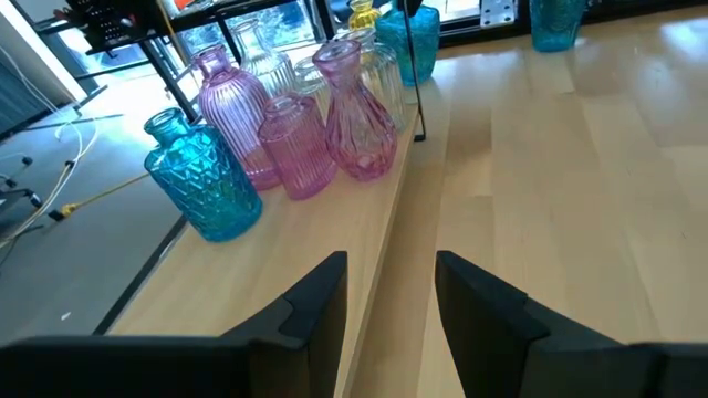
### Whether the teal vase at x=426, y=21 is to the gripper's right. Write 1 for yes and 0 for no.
1

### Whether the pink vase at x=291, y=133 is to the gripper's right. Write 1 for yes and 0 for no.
0

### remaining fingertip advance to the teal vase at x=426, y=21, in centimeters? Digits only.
41.9

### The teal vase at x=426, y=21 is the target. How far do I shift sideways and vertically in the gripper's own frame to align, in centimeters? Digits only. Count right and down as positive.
(7.8, -11.9)

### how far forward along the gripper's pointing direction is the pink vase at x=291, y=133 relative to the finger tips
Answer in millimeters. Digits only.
202

